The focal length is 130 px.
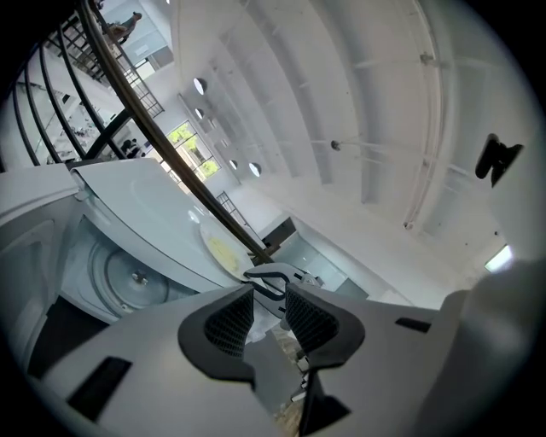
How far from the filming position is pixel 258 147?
16.409 feet

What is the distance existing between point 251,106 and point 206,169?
4527mm

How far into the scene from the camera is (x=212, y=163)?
6720mm

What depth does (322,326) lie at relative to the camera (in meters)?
0.07

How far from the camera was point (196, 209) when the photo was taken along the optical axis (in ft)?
1.14

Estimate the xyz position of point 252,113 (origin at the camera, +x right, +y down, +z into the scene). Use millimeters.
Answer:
(-739, -3842, 3810)

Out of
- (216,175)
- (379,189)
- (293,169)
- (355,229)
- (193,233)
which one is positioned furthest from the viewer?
(216,175)

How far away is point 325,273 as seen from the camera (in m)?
4.23

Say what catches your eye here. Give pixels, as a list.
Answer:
- plate (223,253)
- turntable (129,276)

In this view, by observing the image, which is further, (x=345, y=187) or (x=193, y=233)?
(x=345, y=187)

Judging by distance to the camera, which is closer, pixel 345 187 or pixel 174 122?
pixel 345 187

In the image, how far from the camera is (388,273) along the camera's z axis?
1914mm

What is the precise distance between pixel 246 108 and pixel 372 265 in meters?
6.07

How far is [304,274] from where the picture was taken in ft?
0.71

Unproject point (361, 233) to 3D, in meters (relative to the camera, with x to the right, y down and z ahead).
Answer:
(2.064, 0.286, 2.667)

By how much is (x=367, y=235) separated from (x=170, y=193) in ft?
11.04

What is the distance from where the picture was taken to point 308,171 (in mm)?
4012

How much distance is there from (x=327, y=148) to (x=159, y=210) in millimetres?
3625
